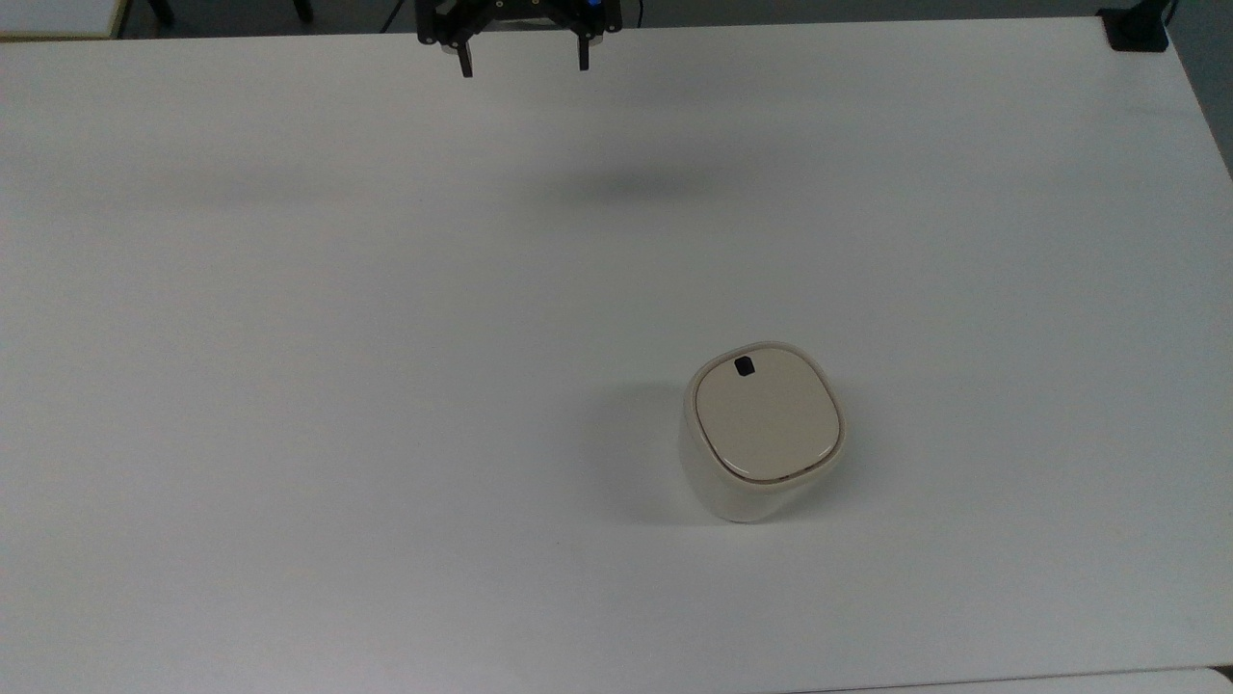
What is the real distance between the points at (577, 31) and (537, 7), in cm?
4.6
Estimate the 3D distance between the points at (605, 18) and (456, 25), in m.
0.11
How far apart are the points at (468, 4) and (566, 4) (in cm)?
7.2
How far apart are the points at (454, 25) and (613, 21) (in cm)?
12.0
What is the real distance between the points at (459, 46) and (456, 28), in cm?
2.1
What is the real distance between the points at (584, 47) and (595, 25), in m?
0.02
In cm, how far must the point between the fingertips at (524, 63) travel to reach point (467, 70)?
4.7
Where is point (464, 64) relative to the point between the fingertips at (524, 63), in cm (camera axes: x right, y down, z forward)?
-4.5, 0.8, -2.2
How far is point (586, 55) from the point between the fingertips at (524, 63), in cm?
5.2
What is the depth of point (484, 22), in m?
0.62
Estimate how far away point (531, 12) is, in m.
0.63
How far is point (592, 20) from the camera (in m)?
0.65
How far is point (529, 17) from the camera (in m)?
0.63
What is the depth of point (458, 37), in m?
0.64
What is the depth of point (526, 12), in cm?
62.6
